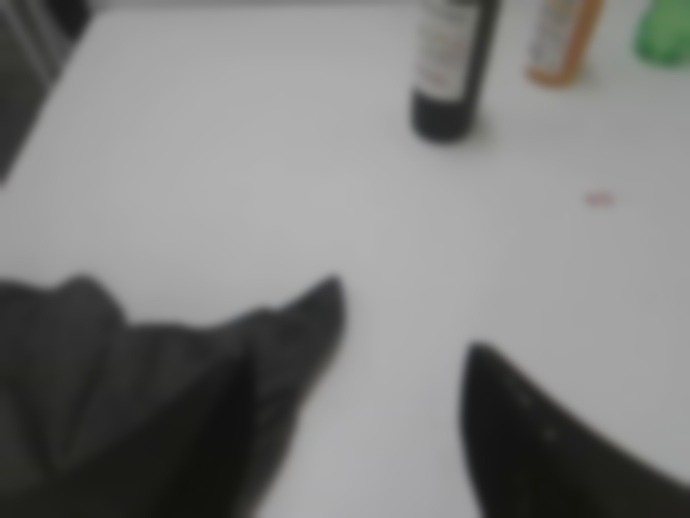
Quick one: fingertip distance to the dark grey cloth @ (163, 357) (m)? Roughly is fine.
Approx. 0.21 m.
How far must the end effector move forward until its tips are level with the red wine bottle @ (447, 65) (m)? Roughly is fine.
Approx. 0.31 m.
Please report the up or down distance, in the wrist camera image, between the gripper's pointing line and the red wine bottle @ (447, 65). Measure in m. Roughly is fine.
Up by 0.06 m.
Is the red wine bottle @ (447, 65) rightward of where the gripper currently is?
Yes.
